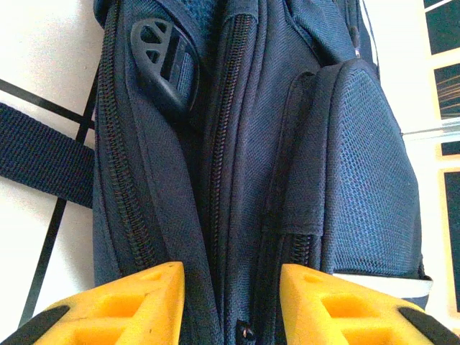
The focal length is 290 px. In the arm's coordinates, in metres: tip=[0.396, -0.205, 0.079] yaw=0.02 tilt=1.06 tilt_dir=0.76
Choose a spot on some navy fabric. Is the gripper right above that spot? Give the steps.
Navy fabric: pixel (40, 158)
Spot straight below the gripper: (224, 276)
Offset right in the picture ≈ -0.038 m
Offset up in the picture ≈ 0.042 m
Picture right, in the arm's axes = (cos(yaw), sin(yaw)) = (cos(0.02), sin(0.02)) = (1.000, 0.020)
Picture up, in the arm's axes = (-sin(yaw), cos(yaw)) = (-0.020, 1.000)
Move = offset right * picture right + offset up * picture up = -0.038 * (1.000, 0.020) + 0.042 * (-0.020, 1.000) = (-0.039, 0.041) m
New position = tip + move = (0.396, -0.205) + (-0.039, 0.041) = (0.357, -0.164) m
Distance to move = sqrt((-0.039)^2 + 0.041^2) = 0.057 m
Lined up (within 0.02 m)? 0.057 >= 0.02, so no
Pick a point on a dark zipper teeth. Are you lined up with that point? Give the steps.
Dark zipper teeth: pixel (241, 28)
Spot straight below the gripper: (224, 276)
Offset right in the picture ≈ 0.004 m
Offset up in the picture ≈ 0.093 m
Picture right, in the arm's axes = (cos(yaw), sin(yaw)) = (cos(0.02), sin(0.02)) = (1.000, 0.020)
Picture up, in the arm's axes = (-sin(yaw), cos(yaw)) = (-0.020, 1.000)
Move = offset right * picture right + offset up * picture up = 0.004 * (1.000, 0.020) + 0.093 * (-0.020, 1.000) = (0.002, 0.093) m
New position = tip + move = (0.396, -0.205) + (0.002, 0.093) = (0.398, -0.112) m
Distance to move = sqrt(0.002^2 + 0.093^2) = 0.093 m
Lined up (within 0.02 m)? 0.093 >= 0.02, so no
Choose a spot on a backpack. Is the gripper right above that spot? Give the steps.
Backpack: pixel (249, 151)
Spot straight below the gripper: (224, 276)
Offset right in the picture ≈ 0.009 m
Offset up in the picture ≈ 0.044 m
Picture right, in the arm's axes = (cos(yaw), sin(yaw)) = (cos(0.02), sin(0.02)) = (1.000, 0.020)
Picture up, in the arm's axes = (-sin(yaw), cos(yaw)) = (-0.020, 1.000)
Move = offset right * picture right + offset up * picture up = 0.009 * (1.000, 0.020) + 0.044 * (-0.020, 1.000) = (0.008, 0.044) m
New position = tip + move = (0.396, -0.205) + (0.008, 0.044) = (0.404, -0.161) m
Distance to move = sqrt(0.008^2 + 0.044^2) = 0.045 m
Lined up (within 0.02 m)? 0.045 >= 0.02, so no
